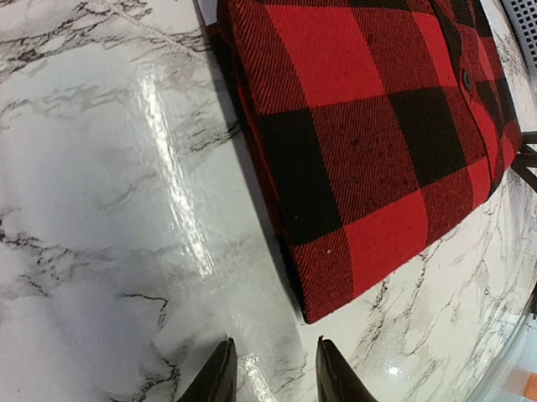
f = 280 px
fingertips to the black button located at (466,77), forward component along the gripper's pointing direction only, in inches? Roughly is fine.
3in
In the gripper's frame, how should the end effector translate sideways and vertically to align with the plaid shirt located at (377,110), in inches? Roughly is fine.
1in right; 3in up
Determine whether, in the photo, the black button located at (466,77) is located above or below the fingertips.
above
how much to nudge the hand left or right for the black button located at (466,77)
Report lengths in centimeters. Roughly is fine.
11cm right
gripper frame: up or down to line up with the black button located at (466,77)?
up
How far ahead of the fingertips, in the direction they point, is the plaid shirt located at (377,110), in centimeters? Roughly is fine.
4cm
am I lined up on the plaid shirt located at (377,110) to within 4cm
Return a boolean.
false
